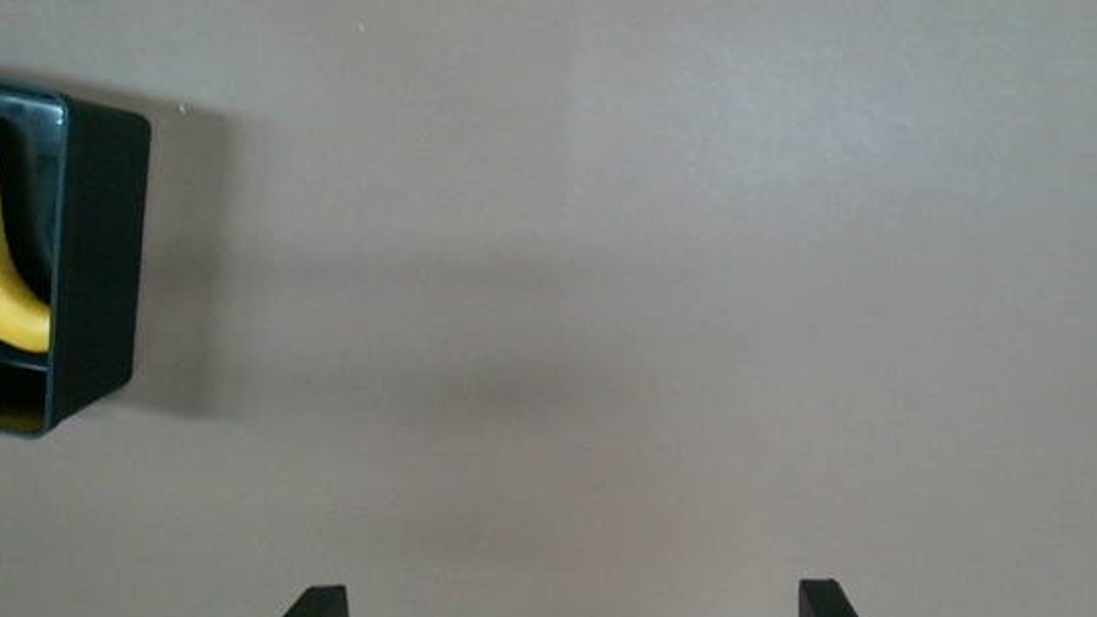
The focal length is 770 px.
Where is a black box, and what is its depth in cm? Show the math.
Position in the image: (72, 156)
Endpoints: (70, 97), (70, 414)
Size in the image = 414 - 97 = 317 px
Real size ≈ 22.4 cm
Distance from the camera = focal length * real size / size in the image = 770 * 22.4 / 317 = 54.4 cm
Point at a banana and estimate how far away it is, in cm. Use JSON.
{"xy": [18, 314], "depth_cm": 57.3}
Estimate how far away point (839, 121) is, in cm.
57.3
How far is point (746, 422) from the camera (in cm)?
61.9
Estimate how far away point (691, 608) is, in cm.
65.0
